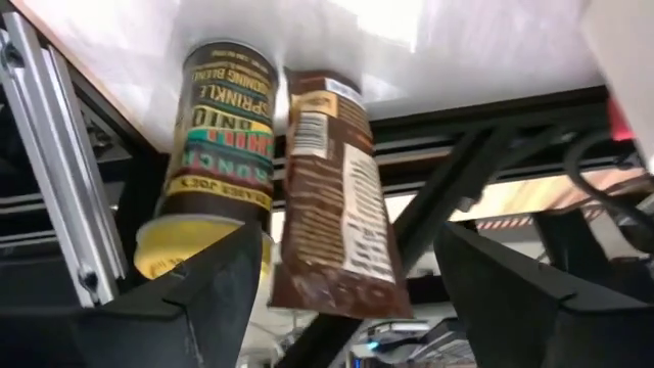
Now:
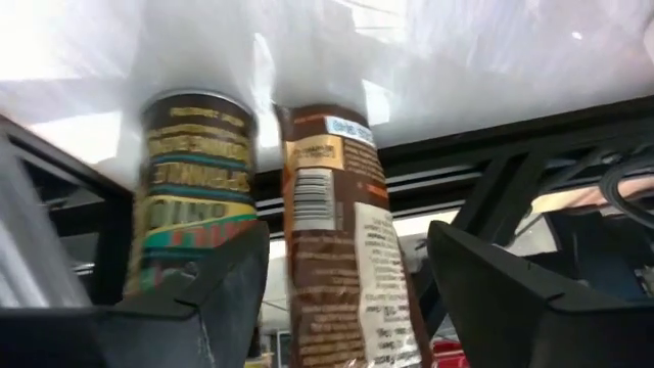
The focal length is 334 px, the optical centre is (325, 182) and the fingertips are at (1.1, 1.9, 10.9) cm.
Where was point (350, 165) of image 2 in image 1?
[342, 116]
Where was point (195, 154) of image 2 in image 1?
[230, 83]
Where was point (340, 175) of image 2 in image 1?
[333, 120]
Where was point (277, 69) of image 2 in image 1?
[291, 38]
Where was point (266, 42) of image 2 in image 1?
[286, 10]
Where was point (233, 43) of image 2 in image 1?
[262, 7]
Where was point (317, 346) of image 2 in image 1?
[305, 232]
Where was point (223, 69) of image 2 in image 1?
[253, 27]
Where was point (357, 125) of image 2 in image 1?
[351, 89]
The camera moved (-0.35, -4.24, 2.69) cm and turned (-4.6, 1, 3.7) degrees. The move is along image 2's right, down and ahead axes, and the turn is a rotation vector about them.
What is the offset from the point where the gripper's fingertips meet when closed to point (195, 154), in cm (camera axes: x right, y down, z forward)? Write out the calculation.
Same point in image 1: (230, 83)
Lens distortion: small
Without the rotation = (230, 83) rotated by (4.6, -1, -3.7) degrees = (214, 59)
Disparity in y = 59 − 154 = -95 px
Pixels from centre = 59 − 182 = -123 px
Depth = (focal length × move down − pixels from centre × move ahead) ÷ disparity = (334 × (-4.24) − (-123) × 2.69) ÷ (-95) = (-1416.16 − (-330.87)) ÷ (-95) = -1085.29 ÷ (-95) = 11.4 cm
Right of the camera = (x − centre x) × depth ÷ focal length = (195 − 325) × 11.4 ÷ 334 = -4.4 cm
Down from the camera = (y − centre y) × depth ÷ focal length = (154 − 182) × 11.4 ÷ 334 = -1.0 cm
From the fingertips = (right, down, depth) − fingertips = (-4.4, -1.0, 11.4) − (1.1, 1.9, 10.9) = (-5.5, -2.9, 0.5) cm
Is that point where the fingertips would close? no
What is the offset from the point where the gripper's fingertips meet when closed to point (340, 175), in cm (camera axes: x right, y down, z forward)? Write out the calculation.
Same point in image 1: (333, 120)
Lens distortion: small
Without the rotation = (333, 120) rotated by (4.6, -1, -3.7) degrees = (322, 92)
Disparity in y = 92 − 175 = -83 px
Pixels from centre = 92 − 182 = -90 px
Depth = (focal length × move down − pixels from centre × move ahead) ÷ disparity = (334 × (-4.24) − (-90) × 2.69) ÷ (-83) = (-1416.16 − (-242.1)) ÷ (-83) = -1174.06 ÷ (-83) = 14.1 cm
Right of the camera = (x − centre x) × depth ÷ focal length = (340 − 325) × 14.1 ÷ 334 = 0.6 cm
Down from the camera = (y − centre y) × depth ÷ focal length = (175 − 182) × 14.1 ÷ 334 = -0.3 cm
From the fingertips = (right, down, depth) − fingertips = (0.6, -0.3, 14.1) − (1.1, 1.9, 10.9) = (-0.5, -2.2, 3.2) cm
Is that point where the fingertips would close? no
